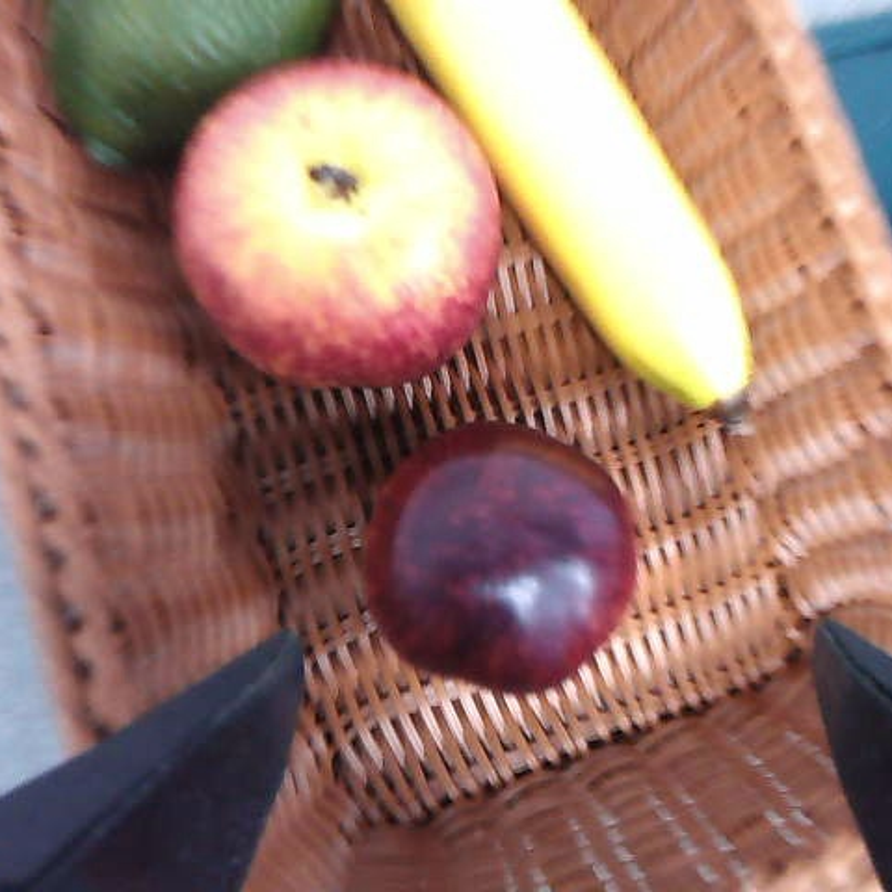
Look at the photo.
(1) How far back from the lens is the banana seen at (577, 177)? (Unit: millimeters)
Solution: The depth is 202 mm.
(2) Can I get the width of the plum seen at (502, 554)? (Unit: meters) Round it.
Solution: About 0.06 m, judging by the image.
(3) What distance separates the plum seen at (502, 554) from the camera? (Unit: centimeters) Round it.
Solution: The camera is 17 cm from the plum seen at (502, 554).
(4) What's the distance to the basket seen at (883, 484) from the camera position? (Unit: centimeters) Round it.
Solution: It's about 20 cm away.
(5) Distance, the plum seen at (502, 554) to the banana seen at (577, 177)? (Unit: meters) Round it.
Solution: Somewhere around 0.09 m.
